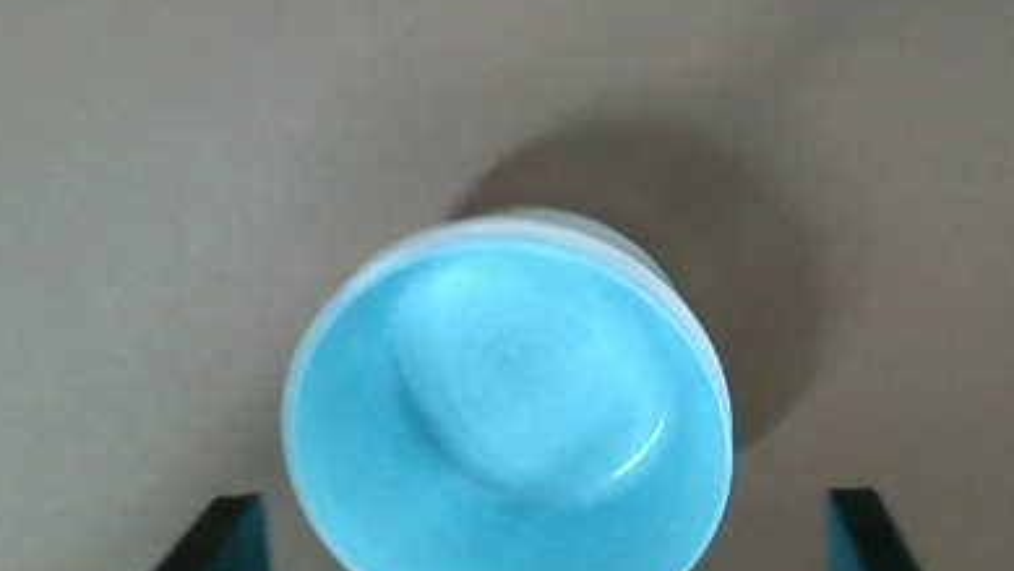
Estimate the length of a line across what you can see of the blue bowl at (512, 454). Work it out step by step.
Physical size: about 11.1 cm
Edge pixels: (317, 528), (704, 334)
Size in the image = sqrt((704 - 317)^2 + (528 - 334)^2) = 433 px
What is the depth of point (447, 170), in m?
0.299
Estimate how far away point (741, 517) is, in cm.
31.5
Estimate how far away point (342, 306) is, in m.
0.250
